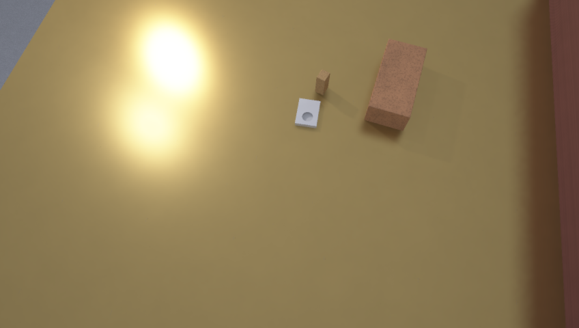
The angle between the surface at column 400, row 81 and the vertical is 90°.
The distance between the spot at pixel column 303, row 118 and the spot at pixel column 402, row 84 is 8.9in.
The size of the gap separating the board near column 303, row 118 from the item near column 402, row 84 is 4.0in.
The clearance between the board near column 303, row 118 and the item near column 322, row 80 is 0.9in.
